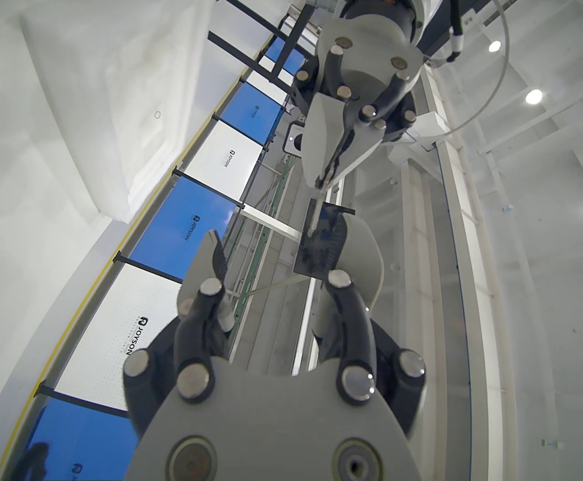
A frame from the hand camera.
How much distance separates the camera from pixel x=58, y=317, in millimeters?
1710 millimeters.

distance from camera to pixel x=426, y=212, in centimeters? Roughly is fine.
403 centimeters.

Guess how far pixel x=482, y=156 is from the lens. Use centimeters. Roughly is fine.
361 centimeters.

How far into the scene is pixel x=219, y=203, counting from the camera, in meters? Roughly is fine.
3.24 meters.

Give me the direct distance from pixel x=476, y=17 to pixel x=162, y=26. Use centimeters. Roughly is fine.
712 centimeters.

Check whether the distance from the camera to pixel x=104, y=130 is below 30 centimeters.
Yes.

